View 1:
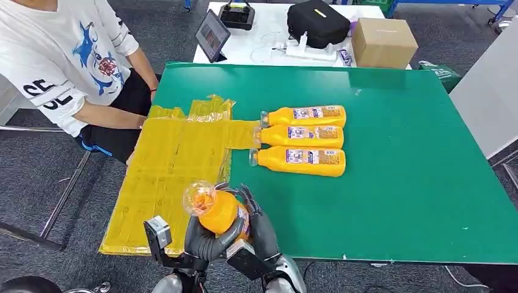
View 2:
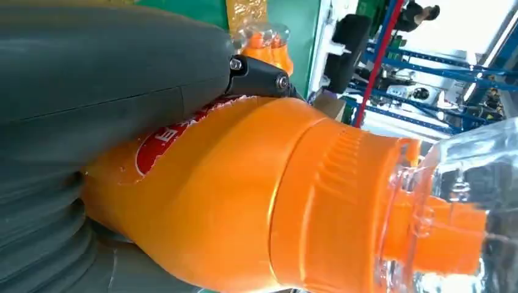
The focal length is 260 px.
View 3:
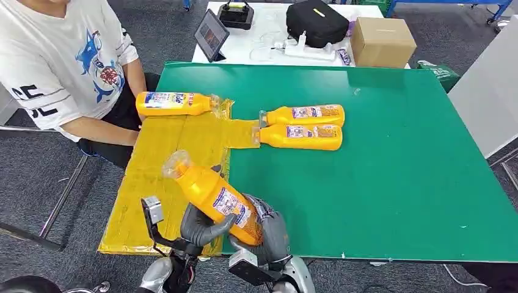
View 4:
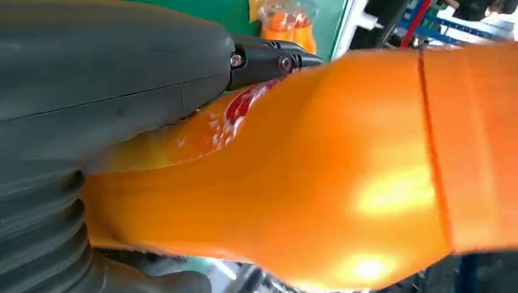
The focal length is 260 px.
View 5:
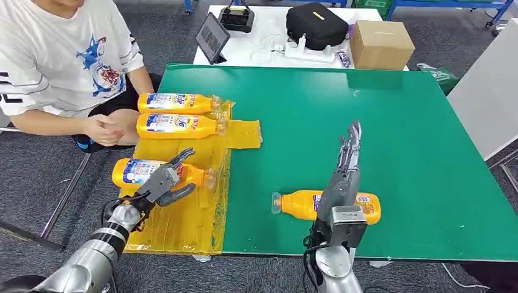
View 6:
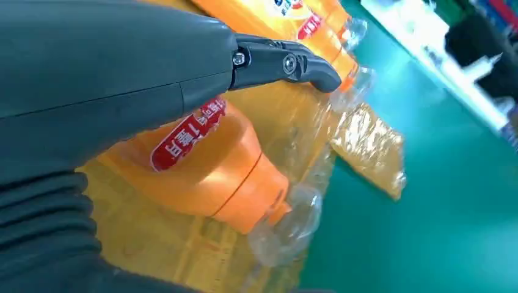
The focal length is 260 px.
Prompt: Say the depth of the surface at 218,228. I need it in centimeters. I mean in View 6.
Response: approx. 19.9 cm

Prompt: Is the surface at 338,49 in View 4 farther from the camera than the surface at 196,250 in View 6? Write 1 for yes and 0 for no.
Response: 1

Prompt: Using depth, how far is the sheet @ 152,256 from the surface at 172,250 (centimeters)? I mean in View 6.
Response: approx. 1.3 cm

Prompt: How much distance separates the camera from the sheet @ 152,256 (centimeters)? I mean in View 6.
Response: approx. 17.2 cm

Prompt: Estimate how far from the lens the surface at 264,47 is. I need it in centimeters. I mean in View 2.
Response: approx. 49.0 cm

